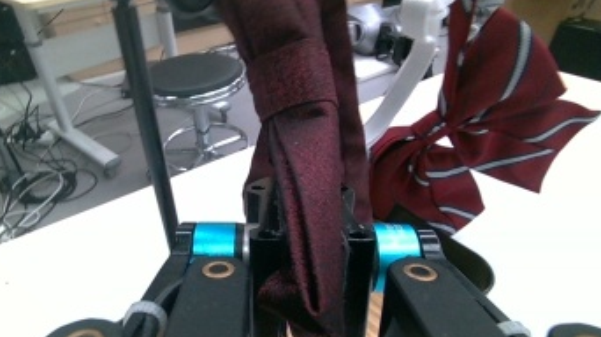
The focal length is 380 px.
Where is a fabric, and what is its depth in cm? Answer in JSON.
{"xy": [501, 118], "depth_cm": 21.4}
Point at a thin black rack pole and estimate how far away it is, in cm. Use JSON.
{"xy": [123, 28], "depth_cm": 12.0}
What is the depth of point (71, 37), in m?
1.50
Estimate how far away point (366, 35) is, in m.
2.19
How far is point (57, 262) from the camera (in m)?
0.27
